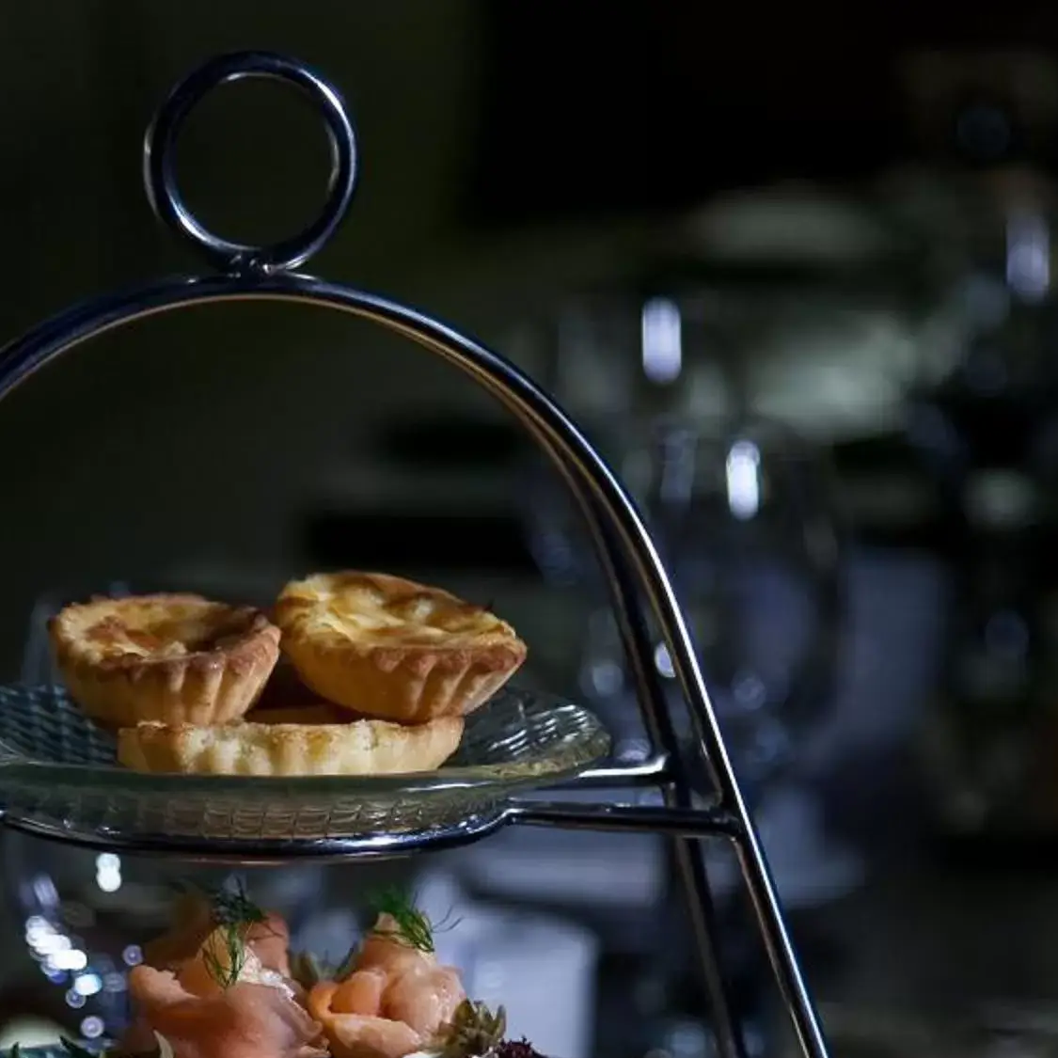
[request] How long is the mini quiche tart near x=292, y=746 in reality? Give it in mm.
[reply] 74mm
